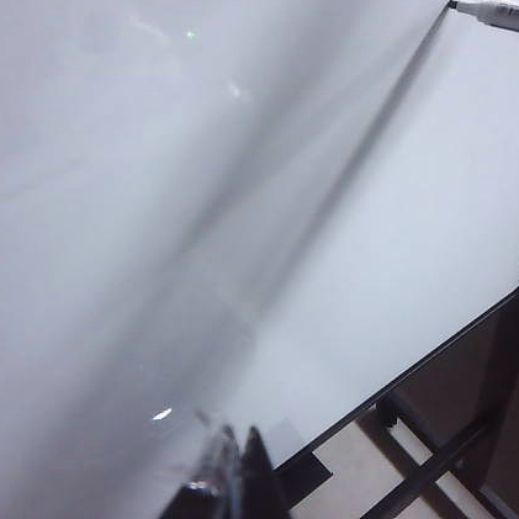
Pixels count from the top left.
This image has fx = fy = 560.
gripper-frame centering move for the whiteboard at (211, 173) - left 3.5 centimeters, then down 3.9 centimeters
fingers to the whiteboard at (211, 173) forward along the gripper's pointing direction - 20.4 centimeters
